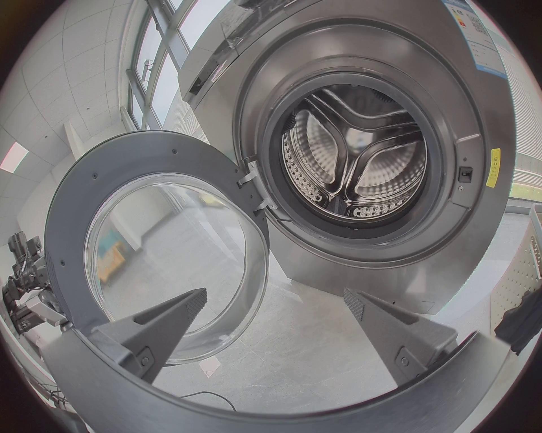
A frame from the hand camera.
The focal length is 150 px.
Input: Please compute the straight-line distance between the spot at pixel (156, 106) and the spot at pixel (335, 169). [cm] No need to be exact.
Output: ~265 cm
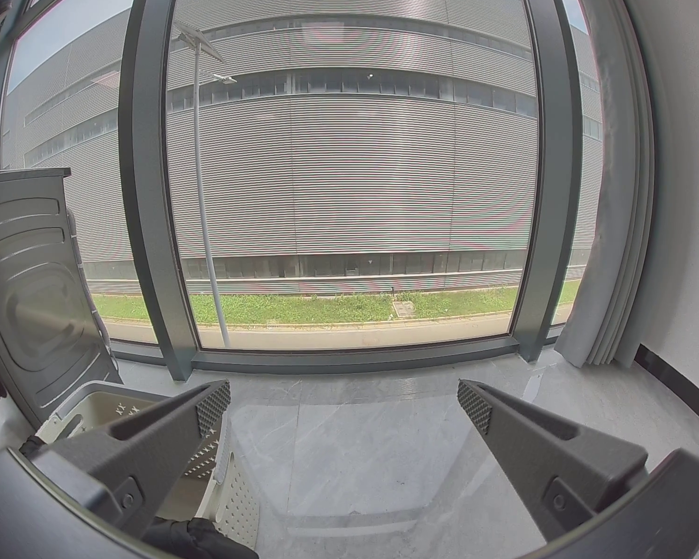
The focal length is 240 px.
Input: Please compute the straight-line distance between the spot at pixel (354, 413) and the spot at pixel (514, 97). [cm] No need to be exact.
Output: ~127 cm
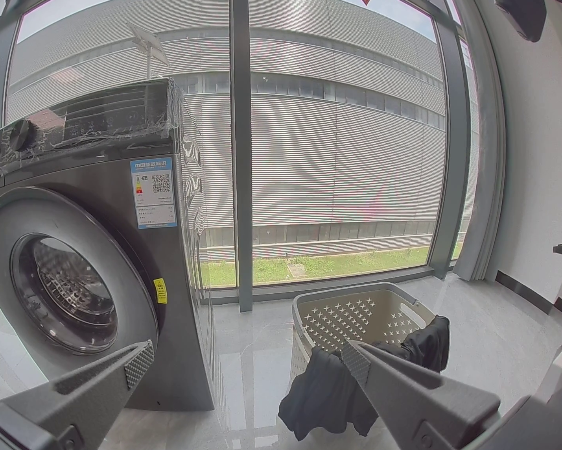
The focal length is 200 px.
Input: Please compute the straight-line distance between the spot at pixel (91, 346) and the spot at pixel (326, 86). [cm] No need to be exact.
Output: ~135 cm
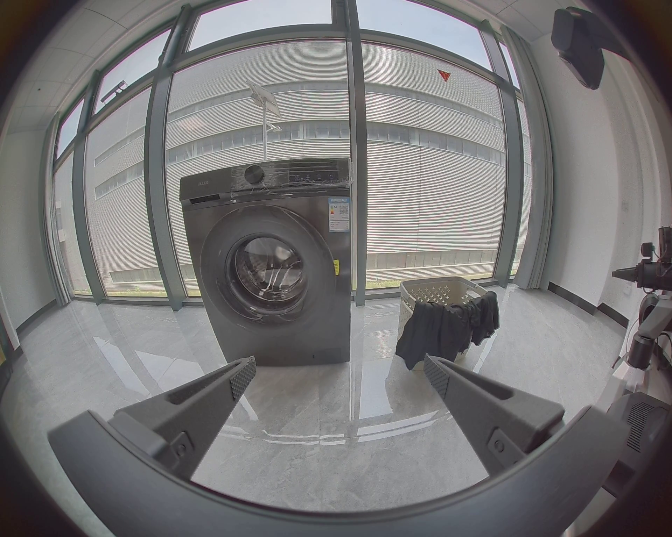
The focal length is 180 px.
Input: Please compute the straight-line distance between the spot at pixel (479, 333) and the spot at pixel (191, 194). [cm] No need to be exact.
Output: ~119 cm
